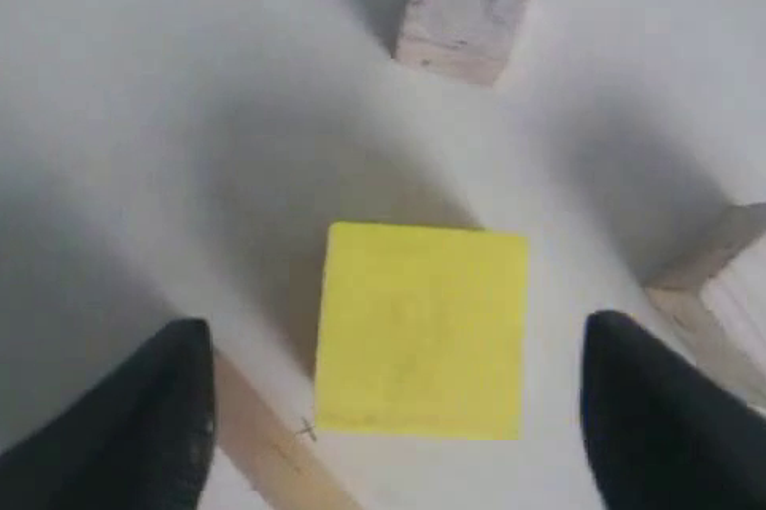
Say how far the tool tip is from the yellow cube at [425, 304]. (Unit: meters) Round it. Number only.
0.11
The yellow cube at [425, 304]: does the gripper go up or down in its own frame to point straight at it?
down
